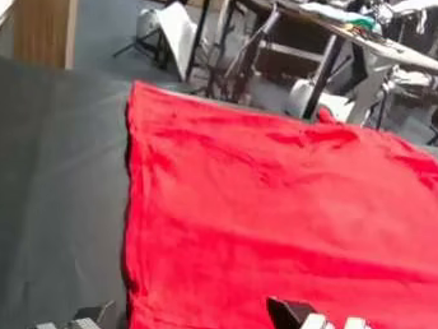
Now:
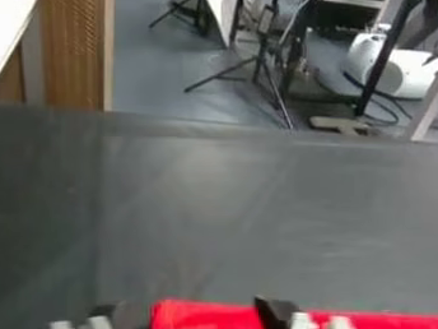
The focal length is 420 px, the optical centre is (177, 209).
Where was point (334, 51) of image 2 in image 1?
[278, 94]
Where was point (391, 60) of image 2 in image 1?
[321, 102]
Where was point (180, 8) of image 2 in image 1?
[142, 43]
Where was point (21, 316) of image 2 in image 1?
out of view
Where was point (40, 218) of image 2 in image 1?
[8, 109]
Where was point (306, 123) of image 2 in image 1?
hidden
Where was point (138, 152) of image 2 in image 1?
[79, 90]
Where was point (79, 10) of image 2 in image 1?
[47, 16]
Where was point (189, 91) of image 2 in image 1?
hidden
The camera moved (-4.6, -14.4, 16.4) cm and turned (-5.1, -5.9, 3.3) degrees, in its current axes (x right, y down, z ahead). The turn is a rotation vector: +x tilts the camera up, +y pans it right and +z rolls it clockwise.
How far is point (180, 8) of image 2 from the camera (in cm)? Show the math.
Match in image 1: (142, 43)
Lens distortion: small
Without the rotation = (142, 43) rotated by (5.1, 5.9, -3.3) degrees = (174, 0)
Disparity in y = 0 - 8 = -8 px, too small to triangulate
Depth: about 330.6 cm
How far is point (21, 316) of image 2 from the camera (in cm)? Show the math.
Match in image 1: out of view, so can't triangulate
Depth: about 23.1 cm
